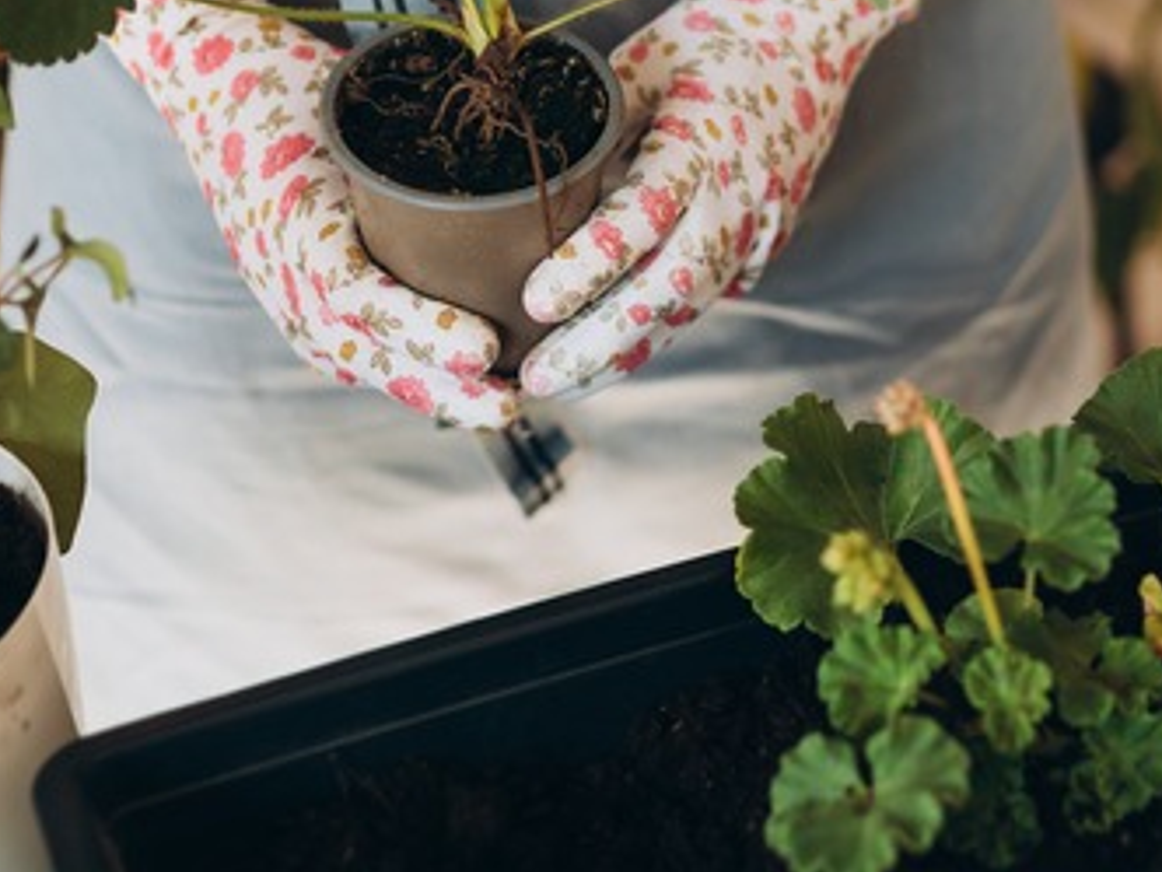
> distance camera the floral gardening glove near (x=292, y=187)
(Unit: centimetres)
Approximately 115.2 cm
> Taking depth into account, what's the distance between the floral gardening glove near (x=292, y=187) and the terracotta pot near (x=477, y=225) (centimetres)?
Approximately 10.0 cm
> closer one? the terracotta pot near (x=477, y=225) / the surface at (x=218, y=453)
The terracotta pot near (x=477, y=225)
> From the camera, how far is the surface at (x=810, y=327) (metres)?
Approximately 1.415 m
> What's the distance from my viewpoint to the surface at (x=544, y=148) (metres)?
Approximately 1.111 m
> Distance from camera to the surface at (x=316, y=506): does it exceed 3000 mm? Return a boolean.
False
